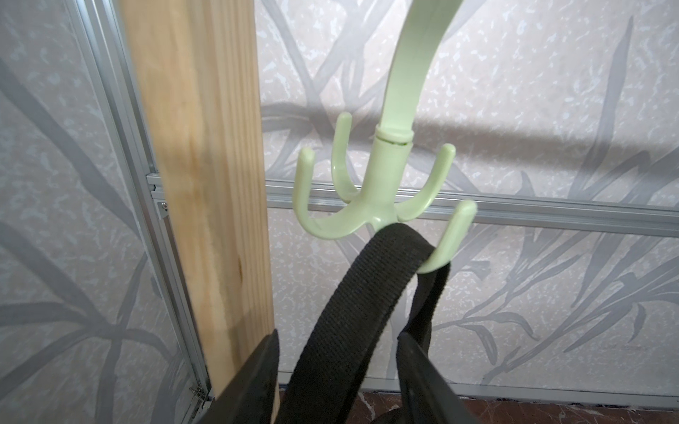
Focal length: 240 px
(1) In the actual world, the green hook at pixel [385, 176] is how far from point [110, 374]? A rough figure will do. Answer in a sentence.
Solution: Measured in 3D, the distance from the green hook at pixel [385, 176] to point [110, 374] is 43 centimeters.
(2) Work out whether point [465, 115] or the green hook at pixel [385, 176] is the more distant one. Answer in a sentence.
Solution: In this photo, of point [465, 115] and the green hook at pixel [385, 176], the more distant one is point [465, 115].
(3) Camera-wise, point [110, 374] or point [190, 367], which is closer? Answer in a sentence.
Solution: Comparing how far point [110, 374] and point [190, 367] are from the camera, the nearer is point [110, 374].
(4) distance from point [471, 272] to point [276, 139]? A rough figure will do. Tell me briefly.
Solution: Straight-line distance, point [471, 272] to point [276, 139]: 37 centimeters.
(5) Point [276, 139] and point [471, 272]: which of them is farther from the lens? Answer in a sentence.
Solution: Seen from the camera, of point [276, 139] and point [471, 272] the further one is point [471, 272].
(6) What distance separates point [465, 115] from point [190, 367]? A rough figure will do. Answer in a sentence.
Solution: The straight-line distance between point [465, 115] and point [190, 367] is 62 centimeters.
